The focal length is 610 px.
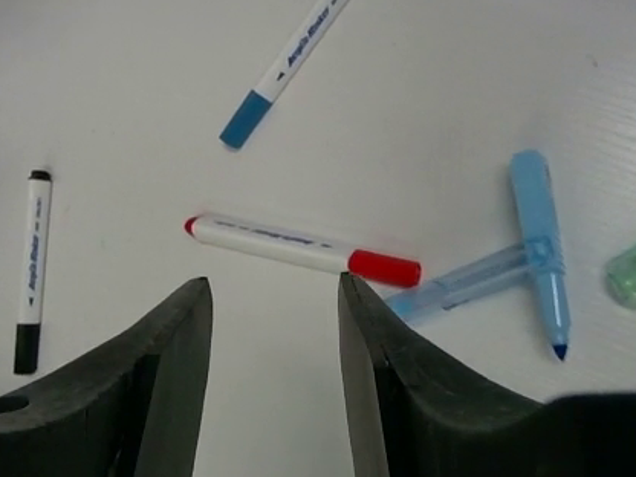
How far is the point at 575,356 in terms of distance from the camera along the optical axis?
23.5 centimetres

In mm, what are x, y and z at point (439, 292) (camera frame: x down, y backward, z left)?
(22, -248, -49)

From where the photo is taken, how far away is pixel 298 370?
283 millimetres

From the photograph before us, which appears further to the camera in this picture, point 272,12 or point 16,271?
point 16,271

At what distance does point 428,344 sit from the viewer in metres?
0.100

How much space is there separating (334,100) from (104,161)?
145mm

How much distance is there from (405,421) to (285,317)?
8.79 inches

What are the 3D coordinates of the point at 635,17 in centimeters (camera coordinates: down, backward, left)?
(-8.6, -23.5, -12.4)

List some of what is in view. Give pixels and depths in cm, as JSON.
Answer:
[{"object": "light-blue translucent plastic clip", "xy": [537, 256], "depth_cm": 22.4}]

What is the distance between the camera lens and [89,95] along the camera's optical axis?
1.159ft

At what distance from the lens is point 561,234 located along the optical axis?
240 mm

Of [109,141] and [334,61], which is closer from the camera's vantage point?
[334,61]

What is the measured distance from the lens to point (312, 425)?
0.911 ft

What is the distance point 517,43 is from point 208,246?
173 mm

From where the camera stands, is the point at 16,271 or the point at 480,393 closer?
the point at 480,393

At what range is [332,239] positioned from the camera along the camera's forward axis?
0.280 meters

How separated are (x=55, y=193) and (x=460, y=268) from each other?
0.245m

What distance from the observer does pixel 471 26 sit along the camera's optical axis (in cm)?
26.1
